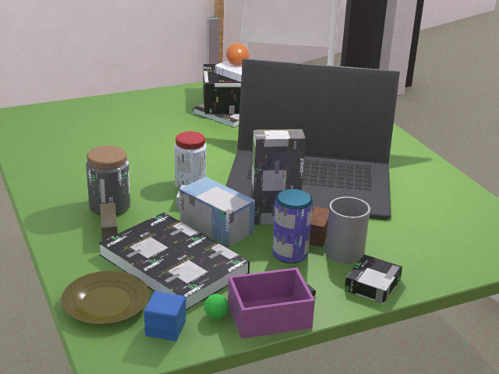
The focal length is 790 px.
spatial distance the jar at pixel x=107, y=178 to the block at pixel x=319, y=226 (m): 0.41
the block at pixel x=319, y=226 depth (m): 1.46
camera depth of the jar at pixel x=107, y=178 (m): 1.50
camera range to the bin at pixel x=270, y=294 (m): 1.33
